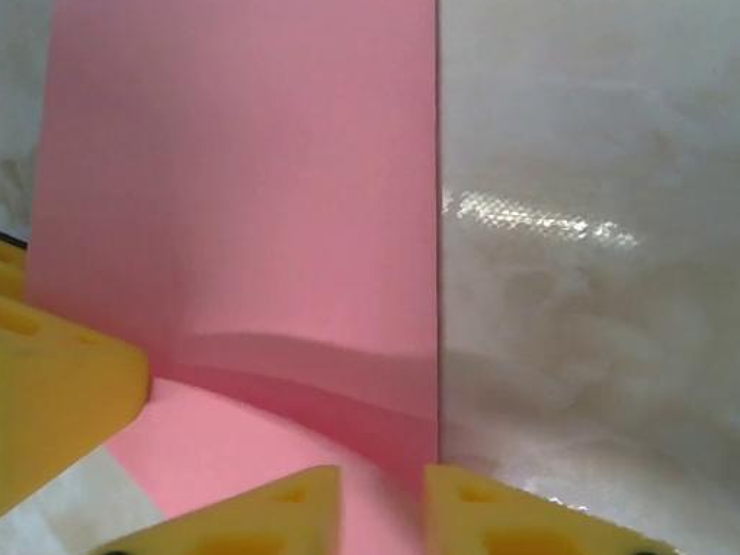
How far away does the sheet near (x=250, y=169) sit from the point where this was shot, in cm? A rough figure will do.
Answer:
The sheet near (x=250, y=169) has a depth from the camera of 13 cm.
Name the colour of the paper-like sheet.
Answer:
The sheet is pink.
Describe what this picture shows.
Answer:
A pink, paper-like sheet lies on a shiny, pale marbled surface, with a yellow object pressed against it at the left and two yellow gripper fingers at the bottom edge.
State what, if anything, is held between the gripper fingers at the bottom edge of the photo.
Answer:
The fingers are apart, and nothing is clearly gripped between them.
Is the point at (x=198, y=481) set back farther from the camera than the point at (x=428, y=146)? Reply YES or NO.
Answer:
YES.
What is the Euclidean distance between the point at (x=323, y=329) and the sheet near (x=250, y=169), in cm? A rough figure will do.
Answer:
As the crow flies, the point at (x=323, y=329) to the sheet near (x=250, y=169) is 4 cm.
